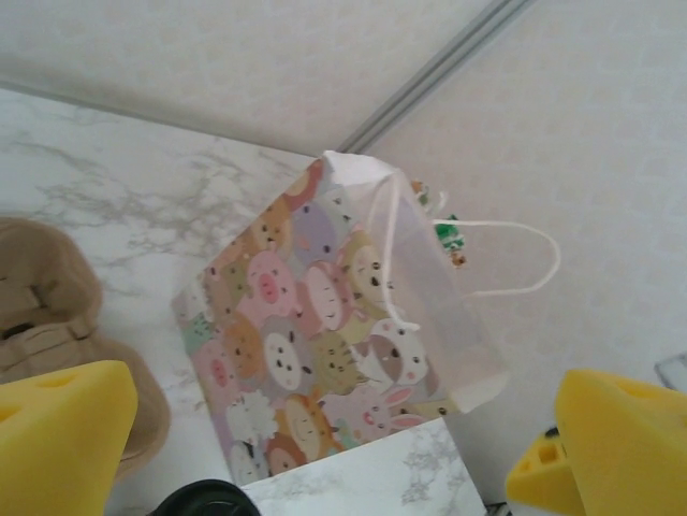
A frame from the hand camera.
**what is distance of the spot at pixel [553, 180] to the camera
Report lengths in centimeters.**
67cm

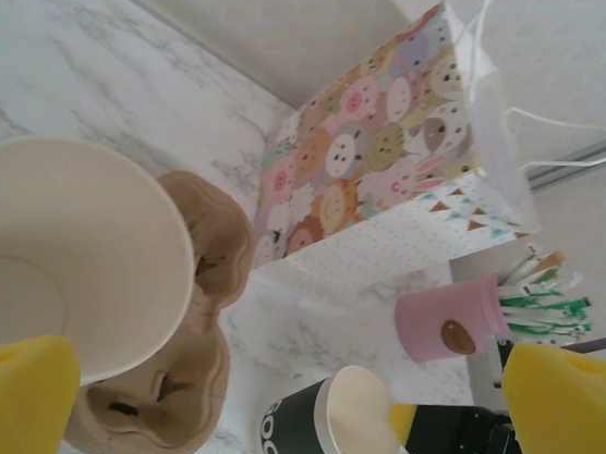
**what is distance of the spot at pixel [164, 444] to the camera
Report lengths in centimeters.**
27cm

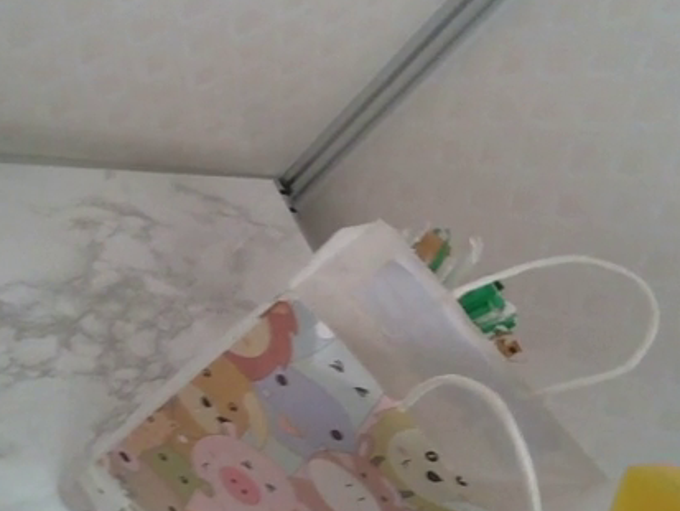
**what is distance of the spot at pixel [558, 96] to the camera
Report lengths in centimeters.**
71cm

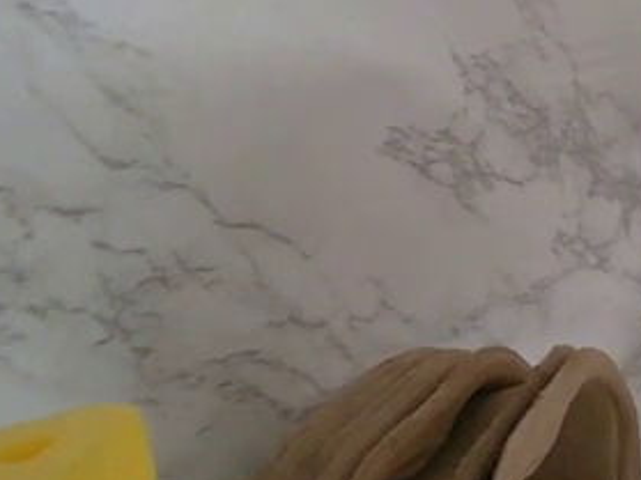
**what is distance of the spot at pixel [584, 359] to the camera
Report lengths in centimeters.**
22cm

